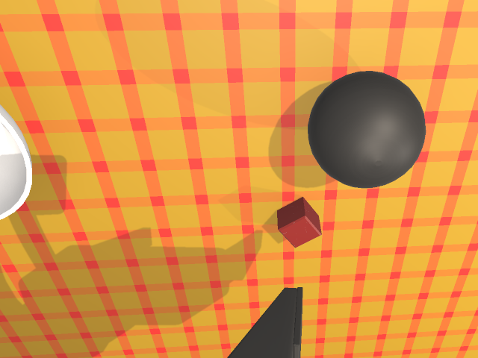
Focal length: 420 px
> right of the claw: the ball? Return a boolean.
False
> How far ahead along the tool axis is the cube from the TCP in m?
About 0.165 metres
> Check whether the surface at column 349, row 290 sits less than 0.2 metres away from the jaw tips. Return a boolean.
False
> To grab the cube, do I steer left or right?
Left
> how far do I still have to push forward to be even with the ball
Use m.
About 0.110 metres
